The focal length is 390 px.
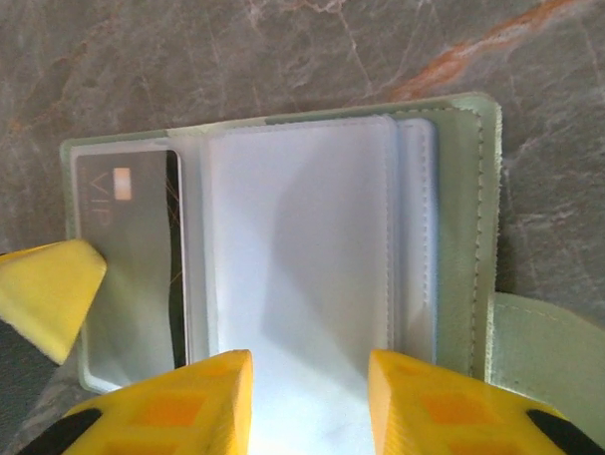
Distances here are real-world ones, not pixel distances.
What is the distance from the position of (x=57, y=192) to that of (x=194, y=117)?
0.306 feet

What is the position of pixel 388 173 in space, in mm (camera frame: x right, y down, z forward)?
(19, -12, 84)

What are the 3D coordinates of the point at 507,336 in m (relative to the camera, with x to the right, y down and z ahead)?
(0.045, 0.024, 0.084)

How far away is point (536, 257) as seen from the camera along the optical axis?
7.9 cm

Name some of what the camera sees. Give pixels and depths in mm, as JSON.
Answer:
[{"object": "sage-green folding card holder", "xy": [476, 236], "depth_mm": 83}]

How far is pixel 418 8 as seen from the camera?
86 millimetres

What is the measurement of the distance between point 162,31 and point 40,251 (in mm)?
82

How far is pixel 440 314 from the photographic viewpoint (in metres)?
0.09

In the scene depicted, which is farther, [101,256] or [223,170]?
[101,256]

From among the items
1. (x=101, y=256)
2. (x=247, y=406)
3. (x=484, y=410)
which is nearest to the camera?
(x=484, y=410)

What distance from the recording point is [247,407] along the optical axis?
0.290ft

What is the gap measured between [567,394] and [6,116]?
9.77 inches

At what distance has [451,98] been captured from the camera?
0.08m

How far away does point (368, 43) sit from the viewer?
0.09 m

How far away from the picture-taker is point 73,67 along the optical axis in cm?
15.9

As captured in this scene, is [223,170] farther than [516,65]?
Yes

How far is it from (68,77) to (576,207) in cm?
18.3

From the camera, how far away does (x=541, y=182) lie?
0.08m
